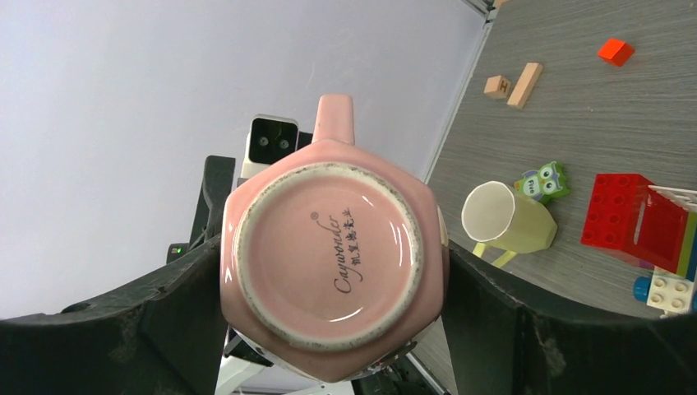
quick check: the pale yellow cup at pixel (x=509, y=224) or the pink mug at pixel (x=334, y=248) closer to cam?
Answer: That's the pink mug.
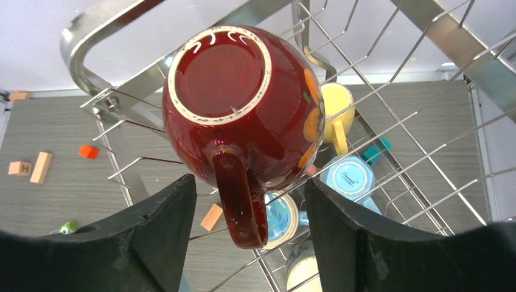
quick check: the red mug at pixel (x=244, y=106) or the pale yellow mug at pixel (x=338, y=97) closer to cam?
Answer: That's the red mug.
